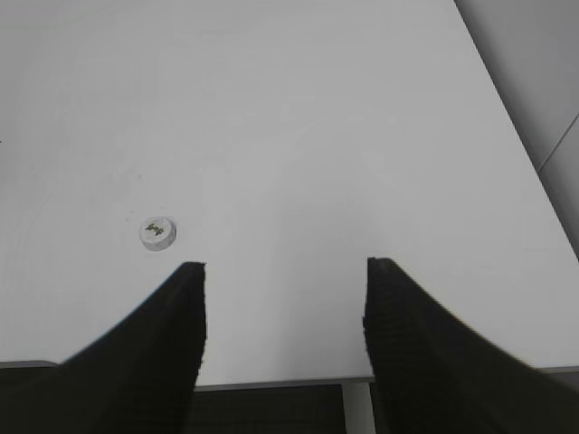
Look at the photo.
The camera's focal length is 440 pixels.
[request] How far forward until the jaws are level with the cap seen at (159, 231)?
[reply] ~24.8 cm
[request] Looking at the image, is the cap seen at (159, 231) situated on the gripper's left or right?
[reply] Left
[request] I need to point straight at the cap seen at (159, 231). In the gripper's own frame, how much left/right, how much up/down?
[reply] 10.8 cm left, 11.4 cm down
